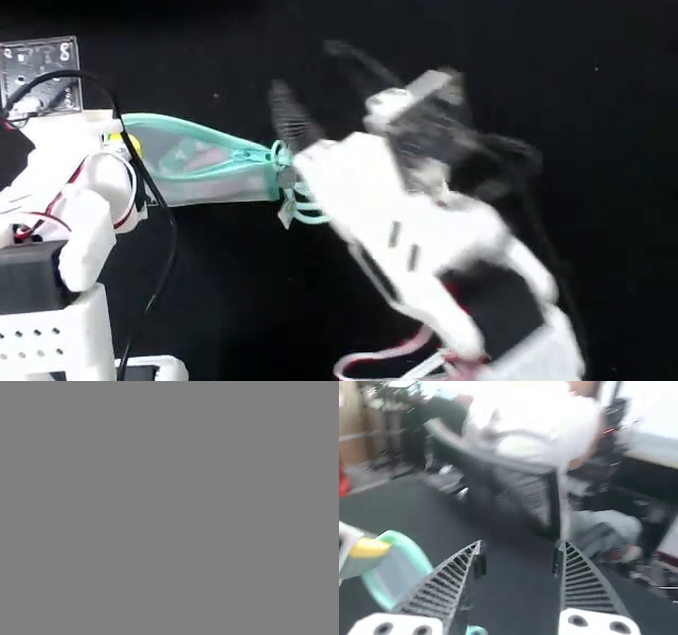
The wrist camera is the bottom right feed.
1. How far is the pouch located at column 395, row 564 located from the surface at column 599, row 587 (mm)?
Just about 208 mm.
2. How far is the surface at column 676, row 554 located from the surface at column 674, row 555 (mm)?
Just about 9 mm.
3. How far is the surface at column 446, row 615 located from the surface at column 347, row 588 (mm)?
Just about 415 mm.
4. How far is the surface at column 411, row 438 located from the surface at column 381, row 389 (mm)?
Just about 435 mm.
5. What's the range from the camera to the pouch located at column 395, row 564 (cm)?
It's about 24.0 cm away.
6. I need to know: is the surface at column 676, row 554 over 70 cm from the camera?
Yep.
